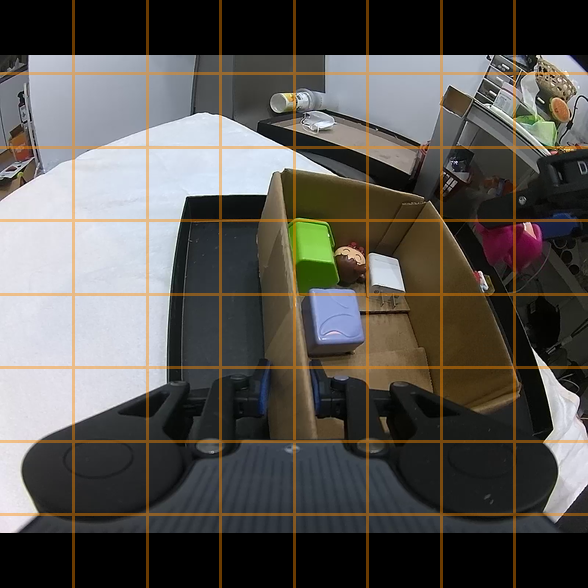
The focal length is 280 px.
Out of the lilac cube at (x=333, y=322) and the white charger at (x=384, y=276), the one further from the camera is the white charger.
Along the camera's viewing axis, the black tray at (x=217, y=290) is 25.1 cm out.
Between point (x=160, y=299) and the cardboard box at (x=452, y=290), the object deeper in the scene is point (x=160, y=299).
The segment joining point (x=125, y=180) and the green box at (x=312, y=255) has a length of 32.8 cm.
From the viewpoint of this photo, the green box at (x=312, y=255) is 21.9 cm away.
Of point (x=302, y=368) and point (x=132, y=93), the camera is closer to point (x=302, y=368).
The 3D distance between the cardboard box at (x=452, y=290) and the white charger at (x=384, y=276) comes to 7.5 cm.
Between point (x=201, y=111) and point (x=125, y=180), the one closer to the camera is point (x=125, y=180).
